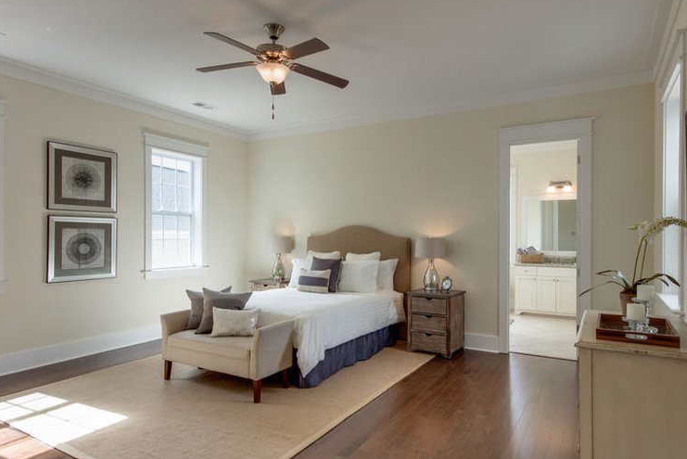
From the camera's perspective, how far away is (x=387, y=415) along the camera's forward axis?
324 cm

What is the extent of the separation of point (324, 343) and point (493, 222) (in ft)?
7.91

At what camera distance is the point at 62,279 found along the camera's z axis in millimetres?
4724

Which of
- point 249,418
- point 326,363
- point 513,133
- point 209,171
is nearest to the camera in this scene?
point 249,418

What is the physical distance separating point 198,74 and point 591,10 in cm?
347

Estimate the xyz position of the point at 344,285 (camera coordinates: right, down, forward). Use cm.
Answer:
(2, 66, 529)

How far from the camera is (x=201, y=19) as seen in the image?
336 centimetres

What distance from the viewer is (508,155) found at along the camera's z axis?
4988 millimetres

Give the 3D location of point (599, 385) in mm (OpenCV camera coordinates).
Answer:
(1130, 688, 1926)

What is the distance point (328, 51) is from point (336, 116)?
7.07ft

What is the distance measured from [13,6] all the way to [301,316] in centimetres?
305

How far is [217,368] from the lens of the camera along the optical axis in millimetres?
3721

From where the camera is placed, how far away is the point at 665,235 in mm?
3389

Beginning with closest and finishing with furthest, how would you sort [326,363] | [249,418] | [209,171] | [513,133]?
[249,418] < [326,363] < [513,133] < [209,171]

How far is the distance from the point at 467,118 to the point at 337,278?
95.1 inches

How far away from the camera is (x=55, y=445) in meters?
2.84

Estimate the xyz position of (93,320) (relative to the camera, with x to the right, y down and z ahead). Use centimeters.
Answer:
(-271, 99, 501)

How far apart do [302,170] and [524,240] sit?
13.3ft

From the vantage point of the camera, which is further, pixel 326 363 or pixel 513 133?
pixel 513 133

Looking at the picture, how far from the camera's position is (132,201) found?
5.41m

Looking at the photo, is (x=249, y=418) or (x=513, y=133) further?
(x=513, y=133)

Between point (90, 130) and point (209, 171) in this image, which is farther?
point (209, 171)

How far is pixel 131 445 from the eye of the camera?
2811 millimetres
